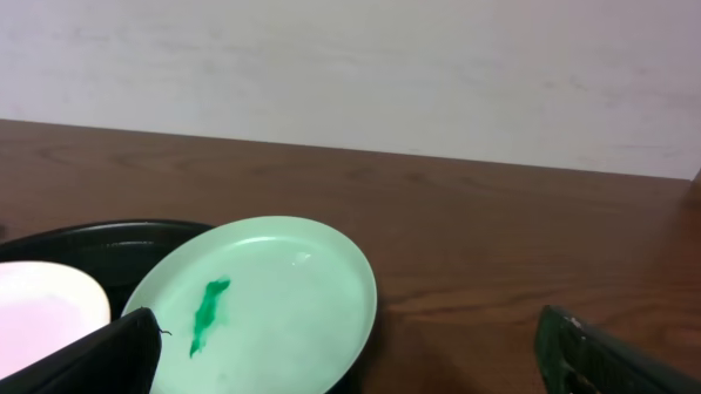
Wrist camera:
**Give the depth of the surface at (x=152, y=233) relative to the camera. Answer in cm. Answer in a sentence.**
The camera is separated from the surface at (x=152, y=233) by 35 cm.

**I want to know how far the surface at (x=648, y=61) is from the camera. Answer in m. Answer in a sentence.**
Looking through the camera, the surface at (x=648, y=61) is about 0.52 m away.

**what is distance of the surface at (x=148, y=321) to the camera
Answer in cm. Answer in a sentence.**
In this image, the depth of the surface at (x=148, y=321) is roughly 9 cm.

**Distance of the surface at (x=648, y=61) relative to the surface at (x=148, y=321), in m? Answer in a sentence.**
Measured point to point, the surface at (x=148, y=321) and the surface at (x=648, y=61) are 0.65 m apart.

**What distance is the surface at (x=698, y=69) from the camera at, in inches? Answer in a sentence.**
The distance from the camera to the surface at (x=698, y=69) is 21 in.

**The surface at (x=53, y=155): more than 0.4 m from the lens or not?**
yes

